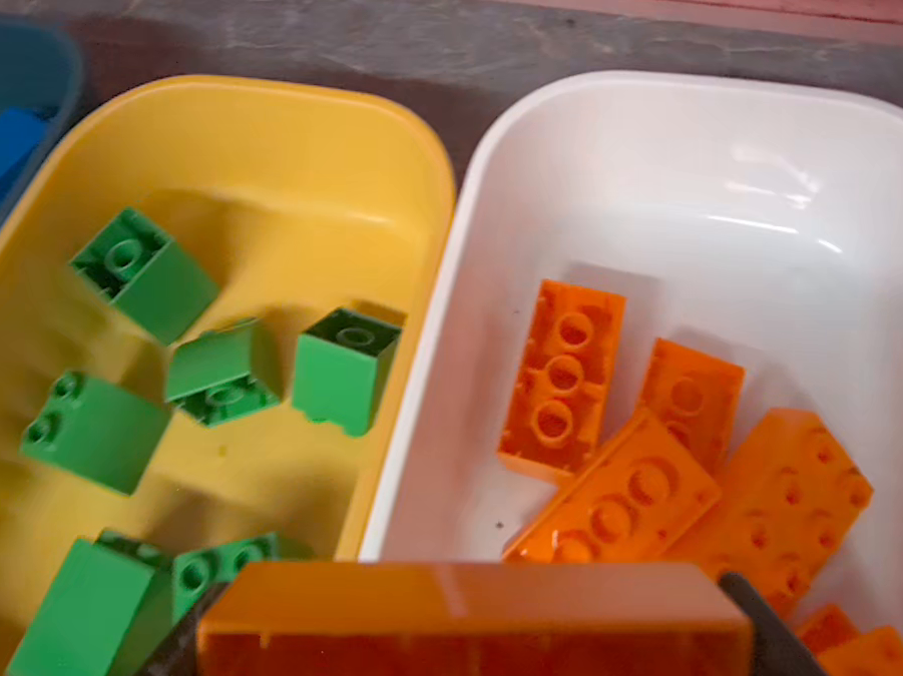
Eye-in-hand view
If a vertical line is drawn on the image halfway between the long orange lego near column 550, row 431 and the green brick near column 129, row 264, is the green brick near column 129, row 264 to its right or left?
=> left
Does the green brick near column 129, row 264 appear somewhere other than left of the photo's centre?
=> no
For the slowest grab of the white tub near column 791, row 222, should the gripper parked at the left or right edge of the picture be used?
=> left
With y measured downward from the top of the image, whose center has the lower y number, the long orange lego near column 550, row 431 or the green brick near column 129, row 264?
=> the green brick
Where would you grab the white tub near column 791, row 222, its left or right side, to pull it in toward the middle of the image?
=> left
